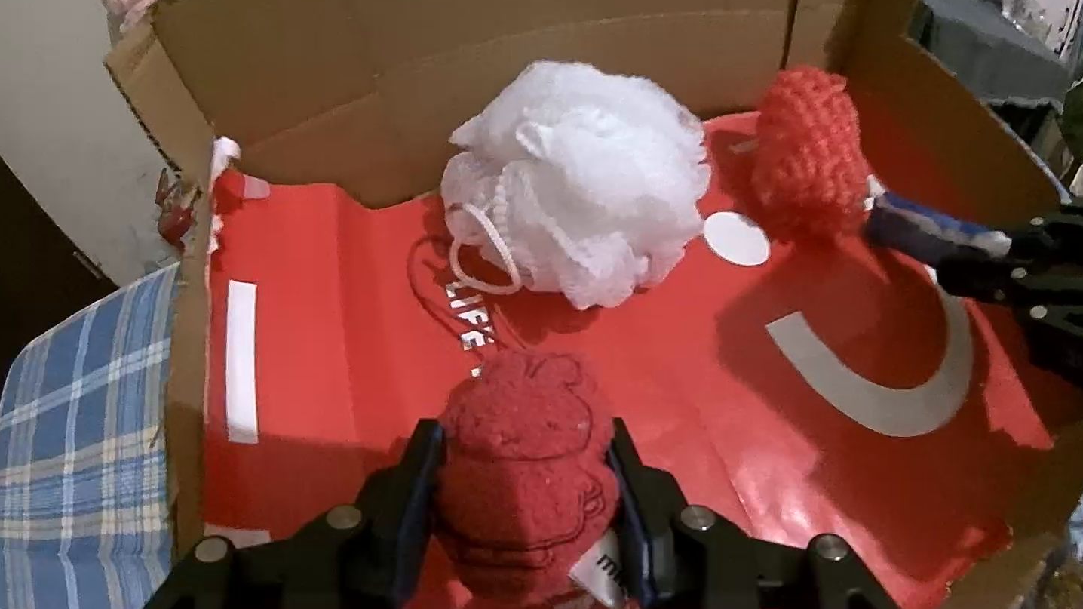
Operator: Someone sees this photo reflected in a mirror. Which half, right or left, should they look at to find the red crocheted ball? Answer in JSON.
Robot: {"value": "left"}
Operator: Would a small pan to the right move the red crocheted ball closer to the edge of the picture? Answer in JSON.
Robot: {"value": "no"}
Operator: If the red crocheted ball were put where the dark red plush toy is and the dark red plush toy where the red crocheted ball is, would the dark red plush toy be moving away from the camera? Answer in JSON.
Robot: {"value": "yes"}
